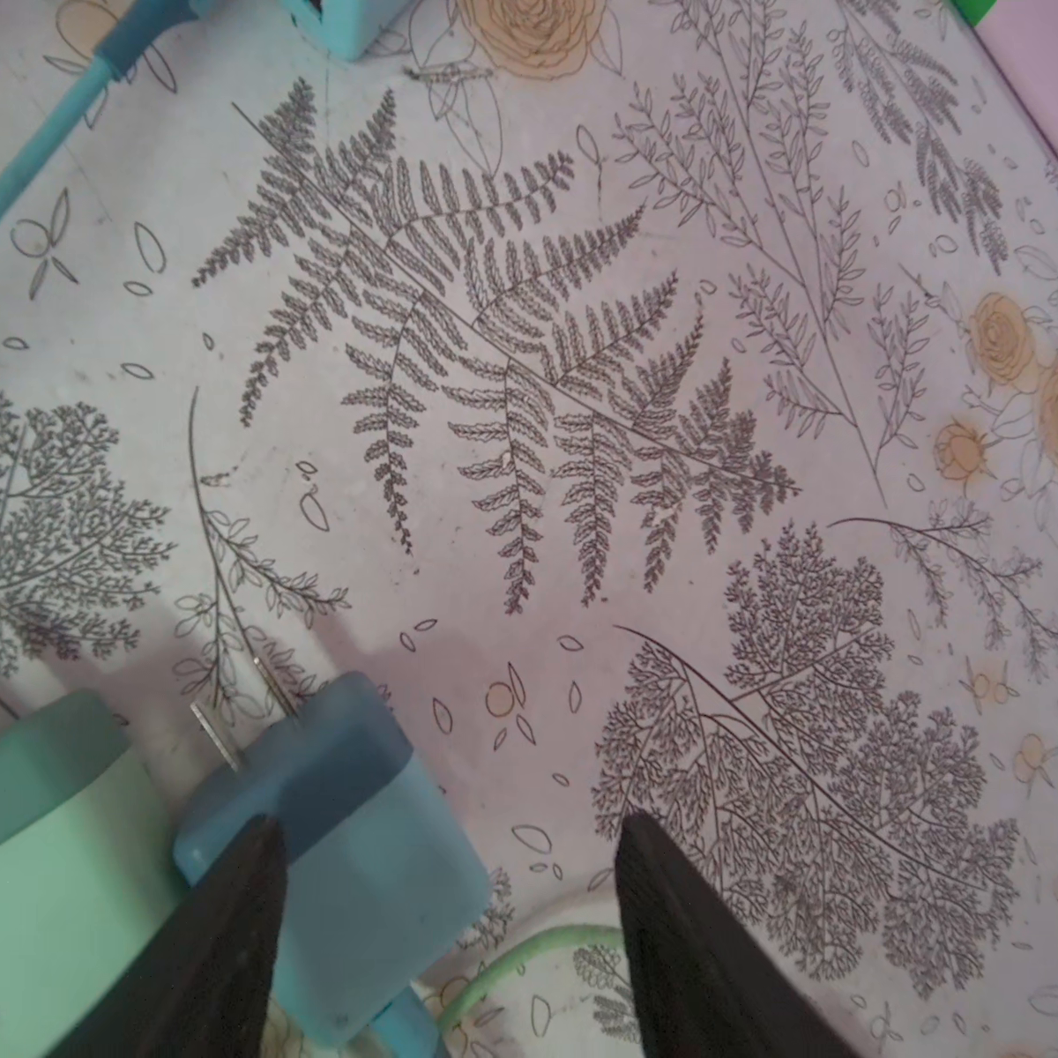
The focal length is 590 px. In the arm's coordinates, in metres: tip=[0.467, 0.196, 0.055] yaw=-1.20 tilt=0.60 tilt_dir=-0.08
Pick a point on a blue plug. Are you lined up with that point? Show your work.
Blue plug: pixel (387, 890)
Where the gripper would land if lowered vertically: (422, 816)
Offset right in the image: about -0.006 m
Offset up in the image: about -0.012 m
Image right, in the arm's axes = (cos(yaw), sin(yaw)) = (cos(-1.20), sin(-1.20)) = (0.362, -0.932)
Image up, in the arm's axes = (-sin(yaw), cos(yaw)) = (0.932, 0.362)
Move = offset right * image right + offset up * image up = -0.006 * (0.362, -0.932) + (-0.012) * (0.932, 0.362) = (-0.013, 0.001) m
New position = tip + move = (0.467, 0.196) + (-0.013, 0.001) = (0.454, 0.197) m
Distance to move = sqrt((-0.013)^2 + 0.001^2) = 0.013 m
Lined up (within 0.02 m)? 0.013 < 0.02, so yes
